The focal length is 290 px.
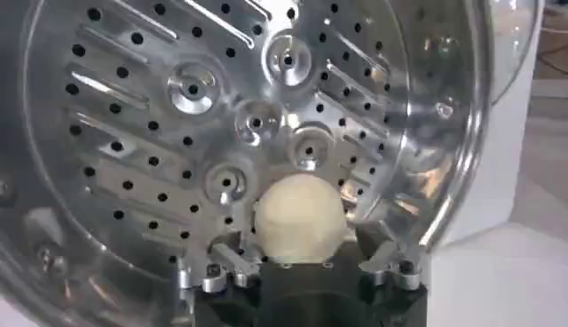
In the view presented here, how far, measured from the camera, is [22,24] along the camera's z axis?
15.1cm

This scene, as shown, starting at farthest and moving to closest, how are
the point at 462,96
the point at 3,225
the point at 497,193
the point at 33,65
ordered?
the point at 497,193 → the point at 462,96 → the point at 33,65 → the point at 3,225

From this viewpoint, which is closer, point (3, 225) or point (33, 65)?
point (3, 225)

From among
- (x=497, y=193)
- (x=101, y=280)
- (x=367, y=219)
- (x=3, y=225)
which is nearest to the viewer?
(x=3, y=225)

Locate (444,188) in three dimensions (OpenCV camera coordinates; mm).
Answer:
(120, 16, 217)

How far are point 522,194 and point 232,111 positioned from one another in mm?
799

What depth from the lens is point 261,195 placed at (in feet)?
0.777

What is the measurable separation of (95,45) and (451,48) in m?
0.234

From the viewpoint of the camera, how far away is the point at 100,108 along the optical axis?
0.182 meters

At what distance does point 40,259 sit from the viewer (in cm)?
14.9

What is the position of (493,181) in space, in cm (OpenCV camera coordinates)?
(40.5, 2.7, 56.1)

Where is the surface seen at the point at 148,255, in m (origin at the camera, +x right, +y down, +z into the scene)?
(-0.103, 0.066, 0.216)

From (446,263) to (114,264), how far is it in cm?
53.5

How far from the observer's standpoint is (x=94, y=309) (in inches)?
6.24

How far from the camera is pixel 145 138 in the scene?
0.196 m

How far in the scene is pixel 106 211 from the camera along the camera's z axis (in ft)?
0.651

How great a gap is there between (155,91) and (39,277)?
0.120 metres

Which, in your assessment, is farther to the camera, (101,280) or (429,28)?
(429,28)

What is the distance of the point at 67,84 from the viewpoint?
0.170 meters

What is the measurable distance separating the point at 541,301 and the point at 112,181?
22.89 inches

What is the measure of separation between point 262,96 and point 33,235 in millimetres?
160

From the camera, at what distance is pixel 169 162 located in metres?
0.206
